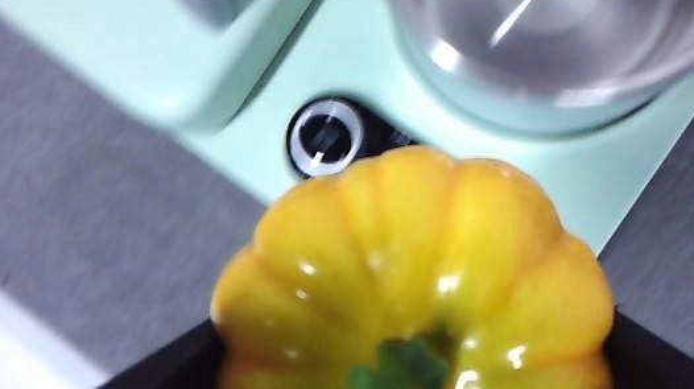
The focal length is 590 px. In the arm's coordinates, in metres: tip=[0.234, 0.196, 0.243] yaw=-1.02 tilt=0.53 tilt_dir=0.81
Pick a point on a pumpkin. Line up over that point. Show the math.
Pumpkin: pixel (414, 330)
Spot straight below the gripper: (416, 332)
Offset right in the picture ≈ 0.002 m
Offset up in the picture ≈ 0.003 m
Picture right, in the arm's axes = (cos(yaw), sin(yaw)) = (cos(-1.02), sin(-1.02)) = (0.523, -0.852)
Picture up, in the arm's axes = (-sin(yaw), cos(yaw)) = (0.852, 0.523)
Move = offset right · picture right + offset up · picture up = 0.002 · (0.523, -0.852) + 0.003 · (0.852, 0.523) = (0.004, 0.000) m
Goal = tip + move = (0.234, 0.196) + (0.004, 0.000) = (0.238, 0.196) m
Distance to move = √(0.004² + 0.000²) = 0.004 m
Lined up to begin with (within 0.02 m)? 0.004 < 0.02, so yes
